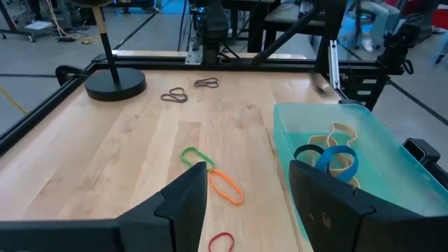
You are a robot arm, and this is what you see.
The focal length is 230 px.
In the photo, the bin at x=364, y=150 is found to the right of the gripper.
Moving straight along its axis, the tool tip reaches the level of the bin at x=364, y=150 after 0.29m.
